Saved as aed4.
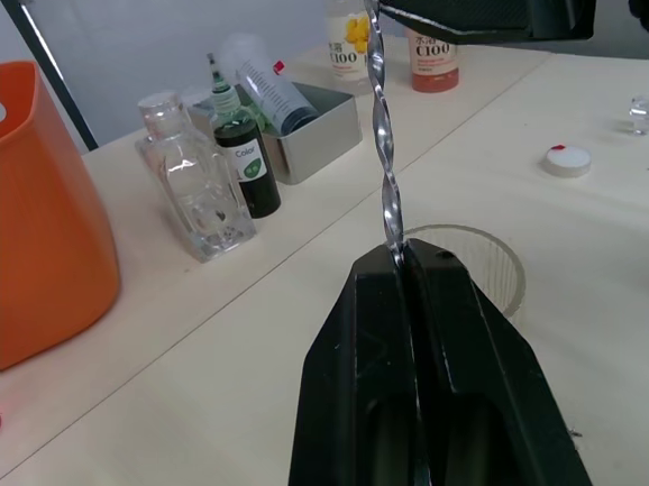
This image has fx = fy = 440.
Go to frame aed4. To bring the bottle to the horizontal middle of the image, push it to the right.
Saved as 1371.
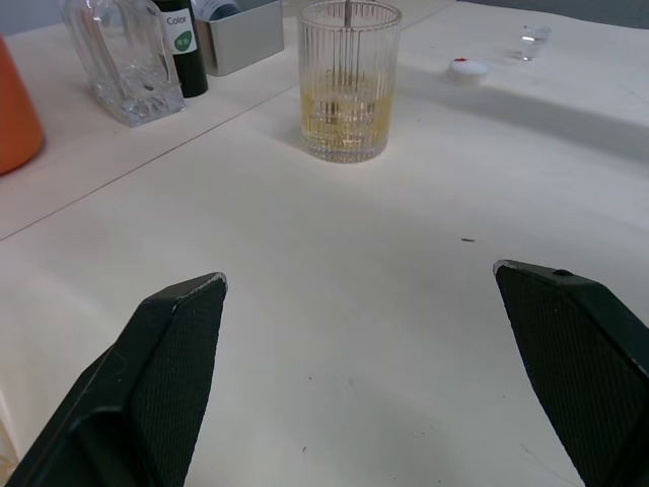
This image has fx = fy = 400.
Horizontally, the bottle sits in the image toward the left.
